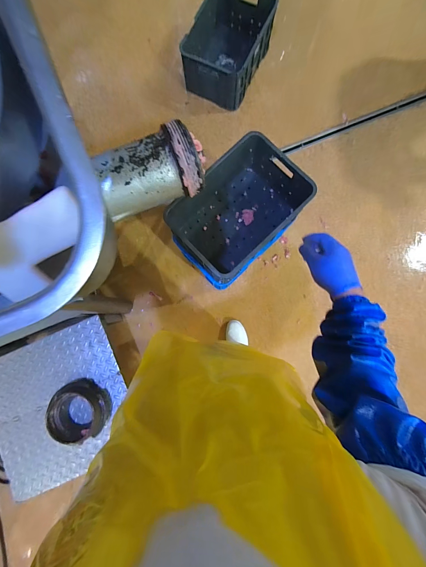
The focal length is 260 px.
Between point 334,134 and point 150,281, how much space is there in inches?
52.88

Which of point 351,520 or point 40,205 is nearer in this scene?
point 351,520

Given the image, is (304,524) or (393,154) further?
(393,154)

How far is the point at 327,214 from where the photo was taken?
1.446m

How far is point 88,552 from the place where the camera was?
0.171 meters

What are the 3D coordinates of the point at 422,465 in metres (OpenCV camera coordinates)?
(0.217, 0.190, 0.271)

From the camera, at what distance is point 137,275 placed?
1448 millimetres

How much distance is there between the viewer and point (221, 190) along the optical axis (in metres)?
1.212

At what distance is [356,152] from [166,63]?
1241mm

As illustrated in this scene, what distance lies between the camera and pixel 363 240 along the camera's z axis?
4.696 feet

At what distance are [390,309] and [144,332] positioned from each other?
1.347 metres

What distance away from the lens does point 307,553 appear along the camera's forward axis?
0.493ft

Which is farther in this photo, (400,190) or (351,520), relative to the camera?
(400,190)

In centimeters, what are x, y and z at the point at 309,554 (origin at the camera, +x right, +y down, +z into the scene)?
(5.6, 15.6, 15.0)

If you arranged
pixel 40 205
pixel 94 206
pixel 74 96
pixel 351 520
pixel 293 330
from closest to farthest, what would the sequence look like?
1. pixel 351 520
2. pixel 94 206
3. pixel 40 205
4. pixel 293 330
5. pixel 74 96

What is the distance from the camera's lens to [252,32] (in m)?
1.502

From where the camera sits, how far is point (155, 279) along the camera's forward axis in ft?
4.771

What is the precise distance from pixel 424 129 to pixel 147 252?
1713mm

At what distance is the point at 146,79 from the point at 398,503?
2033 mm

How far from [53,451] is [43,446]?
0.046m

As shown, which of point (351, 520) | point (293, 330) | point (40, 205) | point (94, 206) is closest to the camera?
point (351, 520)

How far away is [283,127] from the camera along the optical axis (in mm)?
1502

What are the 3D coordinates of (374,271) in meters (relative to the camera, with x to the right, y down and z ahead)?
(0.880, -0.066, 1.424)
